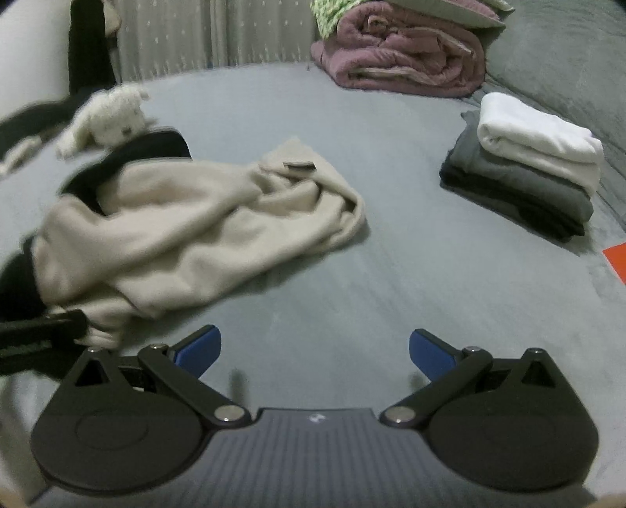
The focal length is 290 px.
Input: How far is pixel (471, 383) from me, looking through this camera (inches)? Answer in JSON.
Output: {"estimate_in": 2.6}
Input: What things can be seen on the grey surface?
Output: Crumpled beige garment, stack of cloths, pink blanket, pillow, white plush toy, part of another gripper
Input: Do you think pixel (407, 50) or the bare grey bed at (391, 274) is closer to the camera? Answer in JSON.
Output: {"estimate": "bare grey bed at (391, 274)"}
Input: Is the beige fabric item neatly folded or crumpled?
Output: Crumpled
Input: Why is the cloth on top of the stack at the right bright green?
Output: The cloth on top of that stack is white, not bright green.
